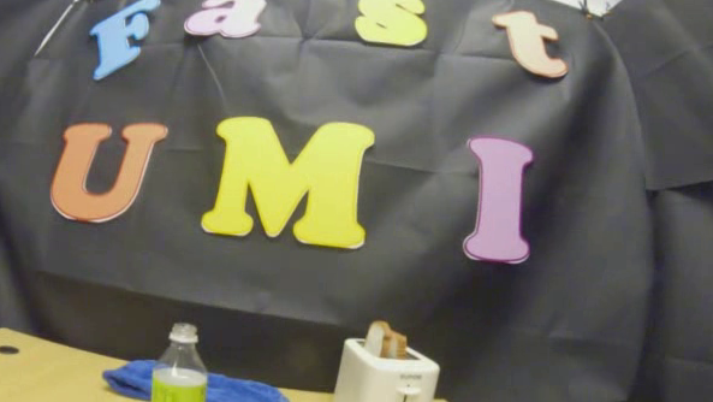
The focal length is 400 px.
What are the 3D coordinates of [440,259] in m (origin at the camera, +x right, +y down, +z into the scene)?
(0.172, 0.127, 0.755)

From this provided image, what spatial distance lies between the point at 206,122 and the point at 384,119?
0.430 metres

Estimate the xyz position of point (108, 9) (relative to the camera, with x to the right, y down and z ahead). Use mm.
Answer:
(-866, -911, 1079)

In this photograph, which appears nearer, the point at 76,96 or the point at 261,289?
the point at 261,289

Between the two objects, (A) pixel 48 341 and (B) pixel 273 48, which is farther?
(B) pixel 273 48

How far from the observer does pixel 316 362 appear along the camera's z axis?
728 mm

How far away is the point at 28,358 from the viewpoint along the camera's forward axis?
0.520m

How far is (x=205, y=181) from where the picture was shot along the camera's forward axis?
0.840 meters

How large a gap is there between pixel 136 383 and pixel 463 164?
31.85 inches

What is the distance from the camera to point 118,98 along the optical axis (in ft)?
3.084

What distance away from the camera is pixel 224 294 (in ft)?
2.457

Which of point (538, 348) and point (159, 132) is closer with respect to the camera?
point (538, 348)

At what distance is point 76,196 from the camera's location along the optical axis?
0.832 metres

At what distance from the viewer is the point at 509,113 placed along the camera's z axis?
2.889ft

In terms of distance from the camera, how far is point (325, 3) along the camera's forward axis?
1.029 m

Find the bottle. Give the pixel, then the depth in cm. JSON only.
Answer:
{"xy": [179, 401], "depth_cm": 31.4}

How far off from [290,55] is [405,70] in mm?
300

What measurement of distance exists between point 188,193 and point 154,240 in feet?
0.483
